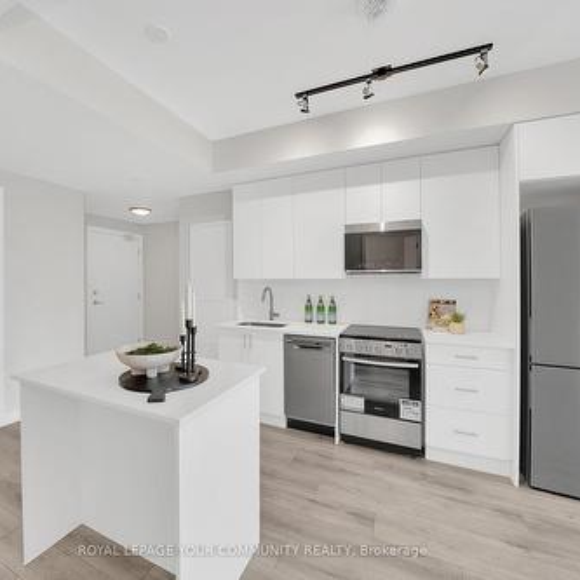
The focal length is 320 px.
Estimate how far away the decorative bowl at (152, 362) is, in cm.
141.7
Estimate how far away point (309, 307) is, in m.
3.551
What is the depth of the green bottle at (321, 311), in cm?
349.6
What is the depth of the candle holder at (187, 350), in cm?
153.1
